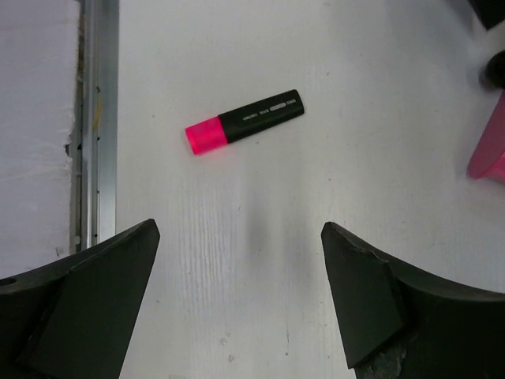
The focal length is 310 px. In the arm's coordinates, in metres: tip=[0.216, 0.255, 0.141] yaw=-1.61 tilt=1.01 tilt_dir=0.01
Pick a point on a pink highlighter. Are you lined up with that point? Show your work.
Pink highlighter: at (233, 125)
Spot straight below the gripper: (255, 229)
Gap right in the image ~ -0.018 m
Gap up in the image ~ 0.088 m
Image right, in the arm's axes = (cos(yaw), sin(yaw)) = (cos(-1.61), sin(-1.61)) = (-0.039, -0.999)
Image up, in the arm's axes = (-sin(yaw), cos(yaw)) = (0.999, -0.039)
Move = gap right * image right + gap up * image up = -0.018 * (-0.039, -0.999) + 0.088 * (0.999, -0.039) = (0.089, 0.015) m
Target = tip + move = (0.216, 0.255) + (0.089, 0.015) = (0.305, 0.270) m
Distance to move = sqrt(0.089**2 + 0.015**2) = 0.090 m
Lined up (within 0.02 m)? 0.090 >= 0.02, so no
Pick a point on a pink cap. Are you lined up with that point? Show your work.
Pink cap: at (206, 136)
Spot straight below the gripper: (255, 229)
Gap right in the image ~ -0.042 m
Gap up in the image ~ 0.079 m
Image right, in the arm's axes = (cos(yaw), sin(yaw)) = (cos(-1.61), sin(-1.61)) = (-0.039, -0.999)
Image up, in the arm's axes = (-sin(yaw), cos(yaw)) = (0.999, -0.039)
Move = gap right * image right + gap up * image up = -0.042 * (-0.039, -0.999) + 0.079 * (0.999, -0.039) = (0.081, 0.039) m
Target = tip + move = (0.216, 0.255) + (0.081, 0.039) = (0.297, 0.294) m
Distance to move = sqrt(0.081**2 + 0.039**2) = 0.090 m
Lined up (within 0.02 m)? 0.090 >= 0.02, so no
